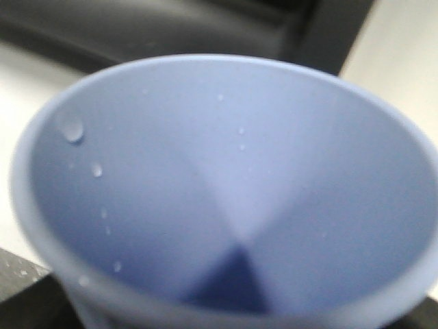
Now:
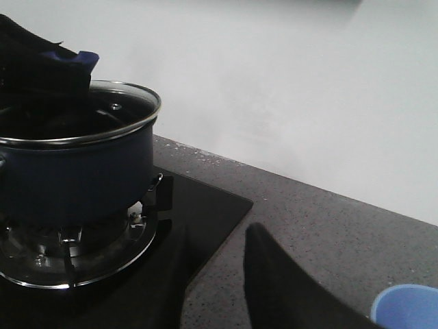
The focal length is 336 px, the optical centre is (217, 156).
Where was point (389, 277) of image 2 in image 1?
out of view
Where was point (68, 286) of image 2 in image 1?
out of view
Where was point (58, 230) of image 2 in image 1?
out of view
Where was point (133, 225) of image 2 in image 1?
out of view
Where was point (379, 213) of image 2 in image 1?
out of view
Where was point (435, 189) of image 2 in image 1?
out of view
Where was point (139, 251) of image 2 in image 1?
out of view
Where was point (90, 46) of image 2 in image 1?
out of view
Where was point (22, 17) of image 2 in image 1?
out of view
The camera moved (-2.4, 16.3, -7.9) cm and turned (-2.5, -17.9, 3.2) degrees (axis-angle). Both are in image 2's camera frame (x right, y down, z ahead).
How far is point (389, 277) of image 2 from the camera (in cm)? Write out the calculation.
Match in image 1: out of view, so can't triangulate
Depth ≈ 37.7 cm
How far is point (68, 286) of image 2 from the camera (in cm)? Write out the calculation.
Match in image 1: out of view, so can't triangulate
Depth ≈ 31.4 cm
